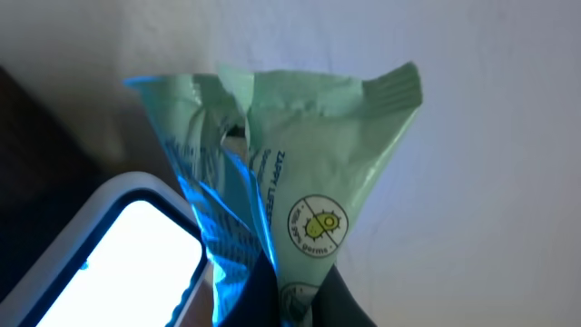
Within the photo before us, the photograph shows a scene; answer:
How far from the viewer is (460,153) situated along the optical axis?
0.178 m

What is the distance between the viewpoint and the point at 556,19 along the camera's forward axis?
0.424 ft

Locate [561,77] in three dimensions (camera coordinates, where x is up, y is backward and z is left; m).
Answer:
(0.042, -0.144, -0.135)

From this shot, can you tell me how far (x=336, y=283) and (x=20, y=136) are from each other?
0.687 feet

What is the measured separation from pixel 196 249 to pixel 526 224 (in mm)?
227

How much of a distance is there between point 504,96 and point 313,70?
10.1cm

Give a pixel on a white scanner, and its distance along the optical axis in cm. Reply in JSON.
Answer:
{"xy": [119, 259], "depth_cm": 13.0}

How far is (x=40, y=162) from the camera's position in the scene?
0.604 ft

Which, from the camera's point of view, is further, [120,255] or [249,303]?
[120,255]

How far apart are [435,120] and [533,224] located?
0.398ft

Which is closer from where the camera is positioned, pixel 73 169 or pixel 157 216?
pixel 157 216

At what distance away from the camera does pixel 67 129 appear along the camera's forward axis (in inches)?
7.96

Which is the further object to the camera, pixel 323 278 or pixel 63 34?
pixel 63 34

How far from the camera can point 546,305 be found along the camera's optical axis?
266 mm

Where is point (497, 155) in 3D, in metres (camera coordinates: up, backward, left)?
(0.004, -0.176, -0.127)

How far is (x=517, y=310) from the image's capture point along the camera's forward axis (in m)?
0.276

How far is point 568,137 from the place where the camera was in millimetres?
163

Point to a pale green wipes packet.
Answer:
(309, 144)

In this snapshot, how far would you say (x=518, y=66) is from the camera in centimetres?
14.3
